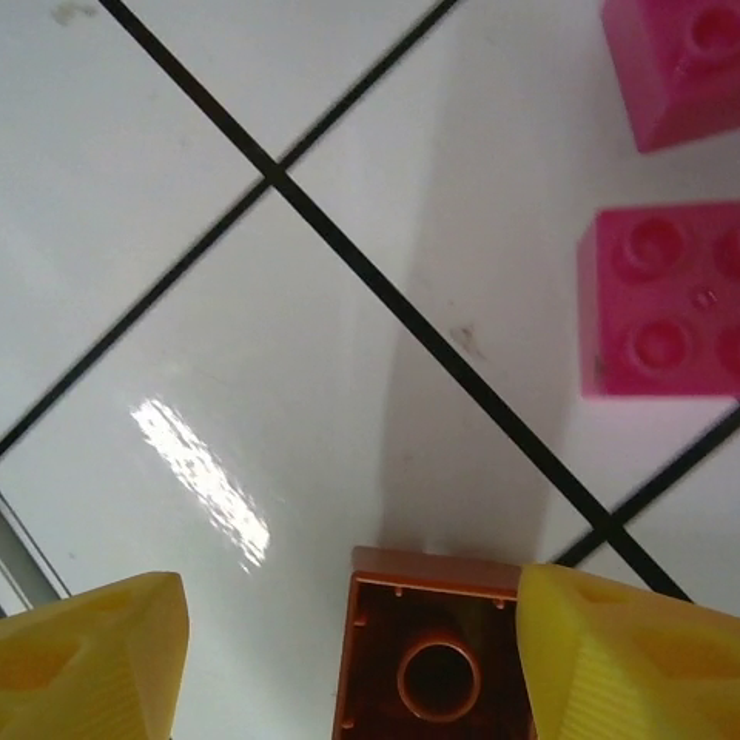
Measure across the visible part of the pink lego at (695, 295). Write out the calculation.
Real span ≈ 3.0 cm
Endpoints: (690, 205), (702, 395)
Span in the image = √((702 − 690)² + (395 − 205)²) = 190 px
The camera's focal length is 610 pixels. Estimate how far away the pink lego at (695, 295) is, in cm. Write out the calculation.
Distance = focal length × real span ÷ span in the image = 610 × 3.0 ÷ 190 = 9.6 cm
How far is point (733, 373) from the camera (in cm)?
9.2
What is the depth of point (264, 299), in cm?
13.2
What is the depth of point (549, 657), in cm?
8.0
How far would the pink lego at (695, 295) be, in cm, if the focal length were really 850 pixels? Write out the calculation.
Distance = focal length × real span ÷ span in the image = 850 × 3.0 ÷ 190 = 13.4 cm
